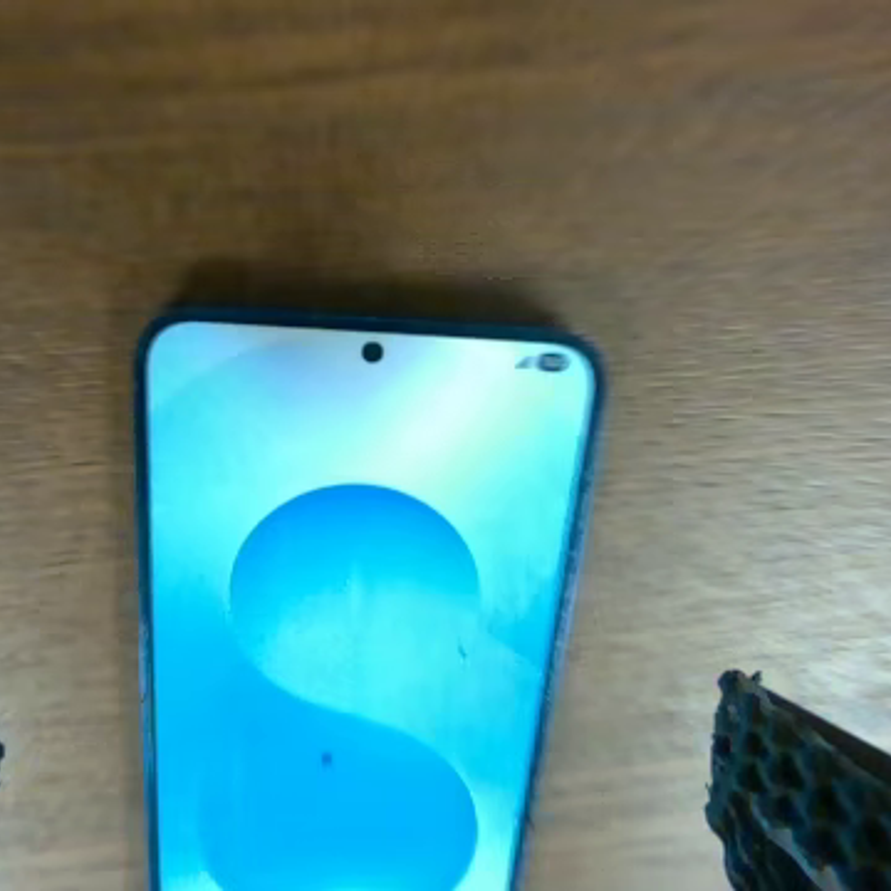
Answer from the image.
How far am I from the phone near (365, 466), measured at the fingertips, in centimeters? Approximately 4.7 cm.
